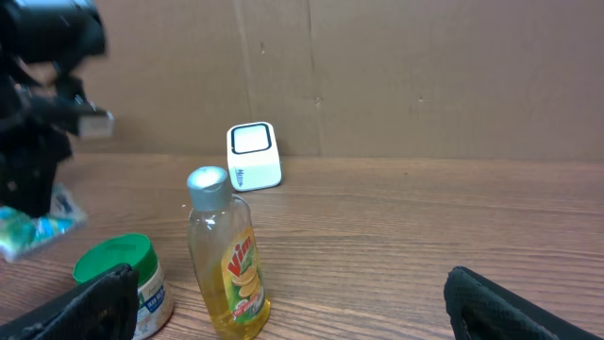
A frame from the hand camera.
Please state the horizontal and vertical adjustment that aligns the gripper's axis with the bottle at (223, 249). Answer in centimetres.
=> Left 6.0 cm; down 8.6 cm
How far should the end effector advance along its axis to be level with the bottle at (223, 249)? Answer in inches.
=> 4.7 in
